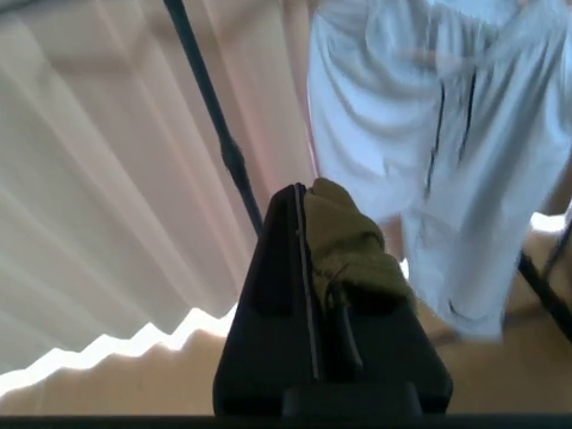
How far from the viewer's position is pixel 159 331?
1351 millimetres

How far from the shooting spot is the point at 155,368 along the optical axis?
1319 mm

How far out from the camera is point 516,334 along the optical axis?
113.3cm

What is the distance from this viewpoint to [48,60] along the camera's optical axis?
618 mm

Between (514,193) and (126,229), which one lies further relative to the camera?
(126,229)

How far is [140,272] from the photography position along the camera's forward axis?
112.9 cm

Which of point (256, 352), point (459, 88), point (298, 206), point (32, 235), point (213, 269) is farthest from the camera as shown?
point (213, 269)

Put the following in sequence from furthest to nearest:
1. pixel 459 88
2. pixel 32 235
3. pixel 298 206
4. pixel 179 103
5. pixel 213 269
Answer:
1. pixel 213 269
2. pixel 32 235
3. pixel 179 103
4. pixel 459 88
5. pixel 298 206

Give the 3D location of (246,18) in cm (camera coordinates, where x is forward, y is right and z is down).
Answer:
(66.9, -7.0, -33.7)

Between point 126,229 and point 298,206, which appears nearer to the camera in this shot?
point 298,206

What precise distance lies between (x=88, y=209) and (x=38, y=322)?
0.504m

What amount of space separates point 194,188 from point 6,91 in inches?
16.57

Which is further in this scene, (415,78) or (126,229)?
(126,229)

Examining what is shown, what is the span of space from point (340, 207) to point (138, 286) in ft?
3.804

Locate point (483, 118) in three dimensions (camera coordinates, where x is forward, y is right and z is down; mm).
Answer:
(544, 270, -133)

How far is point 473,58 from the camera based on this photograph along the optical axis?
50.4cm

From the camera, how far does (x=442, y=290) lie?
938mm

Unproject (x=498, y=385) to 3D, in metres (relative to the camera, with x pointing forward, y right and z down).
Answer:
(1.062, 0.571, 0.461)

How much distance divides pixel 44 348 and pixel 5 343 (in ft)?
0.380

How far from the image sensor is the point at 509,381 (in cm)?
106.2

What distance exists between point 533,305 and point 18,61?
1.391 metres

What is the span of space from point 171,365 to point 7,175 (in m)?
0.823

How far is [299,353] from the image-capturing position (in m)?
0.077
